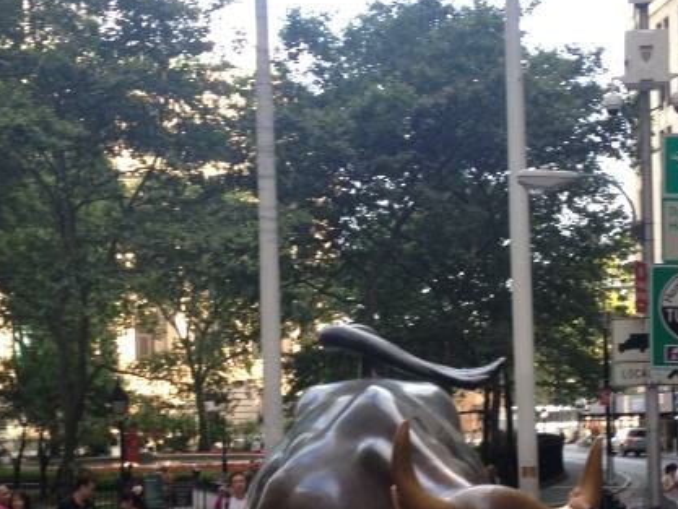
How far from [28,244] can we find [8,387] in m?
14.9

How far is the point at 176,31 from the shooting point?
102ft

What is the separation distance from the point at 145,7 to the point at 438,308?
10124 millimetres

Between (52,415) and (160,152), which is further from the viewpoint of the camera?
(52,415)

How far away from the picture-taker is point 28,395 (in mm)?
46813

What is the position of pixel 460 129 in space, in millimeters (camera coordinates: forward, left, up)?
(33707, -2893, 2944)

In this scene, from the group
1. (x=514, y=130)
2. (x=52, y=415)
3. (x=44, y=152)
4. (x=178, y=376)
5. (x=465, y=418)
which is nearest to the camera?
(x=514, y=130)

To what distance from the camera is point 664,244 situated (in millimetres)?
10011

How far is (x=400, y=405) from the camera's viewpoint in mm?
10099

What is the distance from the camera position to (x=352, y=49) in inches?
1384

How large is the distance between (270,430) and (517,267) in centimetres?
405

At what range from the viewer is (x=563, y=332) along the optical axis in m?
40.7

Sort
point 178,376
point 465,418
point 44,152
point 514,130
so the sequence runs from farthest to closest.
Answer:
point 465,418 > point 178,376 > point 44,152 > point 514,130

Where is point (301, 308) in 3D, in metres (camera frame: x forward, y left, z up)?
(32.40, 0.86, -1.24)

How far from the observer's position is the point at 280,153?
33486 millimetres

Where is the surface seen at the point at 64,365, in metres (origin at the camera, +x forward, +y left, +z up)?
(32.37, 6.29, -2.54)

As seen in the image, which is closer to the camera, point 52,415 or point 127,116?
point 127,116

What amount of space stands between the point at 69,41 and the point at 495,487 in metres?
24.7

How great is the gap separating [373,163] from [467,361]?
5.89 meters

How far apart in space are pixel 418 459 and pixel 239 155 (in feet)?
77.1

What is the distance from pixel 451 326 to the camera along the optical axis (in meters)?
35.0

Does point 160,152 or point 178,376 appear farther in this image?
point 178,376

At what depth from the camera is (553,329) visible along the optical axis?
126 feet
